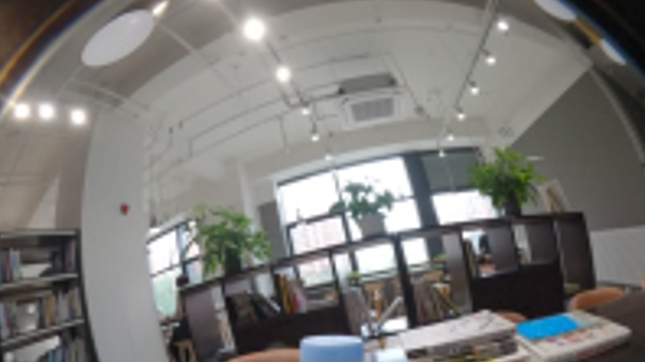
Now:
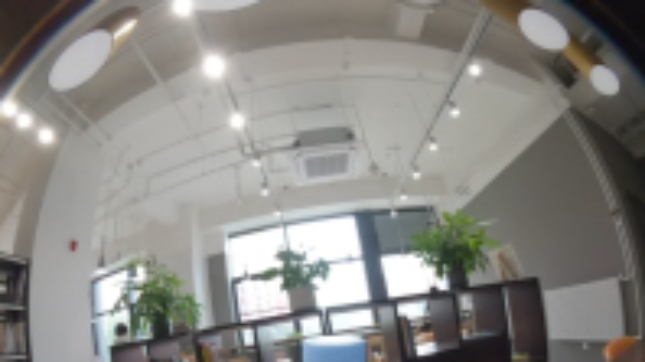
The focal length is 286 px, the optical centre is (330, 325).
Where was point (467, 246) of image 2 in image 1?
[518, 179]
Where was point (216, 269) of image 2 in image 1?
[269, 216]
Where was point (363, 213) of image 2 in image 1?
[411, 154]
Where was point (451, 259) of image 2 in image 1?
[504, 190]
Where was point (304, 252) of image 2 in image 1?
[370, 184]
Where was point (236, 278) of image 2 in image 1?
[290, 224]
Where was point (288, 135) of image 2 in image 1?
[329, 85]
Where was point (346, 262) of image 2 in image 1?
[399, 201]
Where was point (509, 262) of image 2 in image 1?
[557, 197]
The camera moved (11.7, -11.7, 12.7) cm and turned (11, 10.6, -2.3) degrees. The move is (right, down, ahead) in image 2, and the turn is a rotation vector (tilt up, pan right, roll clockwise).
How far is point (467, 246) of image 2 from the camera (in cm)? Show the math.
Match in image 1: (518, 179)
Lens distortion: too large to triangulate
Depth ~ 159.5 cm
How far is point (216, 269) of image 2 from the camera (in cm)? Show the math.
Match in image 1: (269, 216)
Lens distortion: too large to triangulate
Depth ~ 602.9 cm
